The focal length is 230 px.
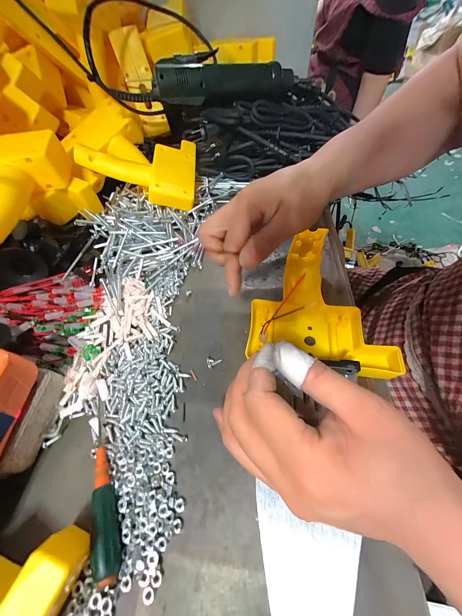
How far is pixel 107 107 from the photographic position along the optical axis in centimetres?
36.0

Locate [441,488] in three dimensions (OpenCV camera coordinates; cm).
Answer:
(8.9, 7.6, 9.7)

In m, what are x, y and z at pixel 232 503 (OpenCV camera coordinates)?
(0.001, 0.135, 0.161)

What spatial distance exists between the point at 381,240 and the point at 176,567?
64.79 inches

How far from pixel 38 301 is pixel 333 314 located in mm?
322

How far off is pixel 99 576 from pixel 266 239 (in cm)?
24.2

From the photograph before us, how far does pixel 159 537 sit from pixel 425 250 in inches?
61.79

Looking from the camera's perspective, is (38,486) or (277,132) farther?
(277,132)

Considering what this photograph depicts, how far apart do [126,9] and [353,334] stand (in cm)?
55.9

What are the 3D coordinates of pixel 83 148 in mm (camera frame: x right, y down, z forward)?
(-191, -207, 305)

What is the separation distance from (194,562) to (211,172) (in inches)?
17.98

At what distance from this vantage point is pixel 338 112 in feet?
1.380

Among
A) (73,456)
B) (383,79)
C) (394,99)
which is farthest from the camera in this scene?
(383,79)

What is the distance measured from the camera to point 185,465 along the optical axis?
0.586 ft

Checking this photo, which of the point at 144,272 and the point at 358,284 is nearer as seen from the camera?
the point at 144,272

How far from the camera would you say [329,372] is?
12.6 cm

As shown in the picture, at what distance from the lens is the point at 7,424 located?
166 mm

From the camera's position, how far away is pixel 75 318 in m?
0.255

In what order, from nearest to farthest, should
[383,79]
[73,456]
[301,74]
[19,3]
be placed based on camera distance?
[73,456] → [19,3] → [301,74] → [383,79]

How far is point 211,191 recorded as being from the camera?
377 mm

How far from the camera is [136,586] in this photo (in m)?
0.145

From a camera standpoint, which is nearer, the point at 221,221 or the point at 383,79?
the point at 221,221

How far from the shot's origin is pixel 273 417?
114 millimetres
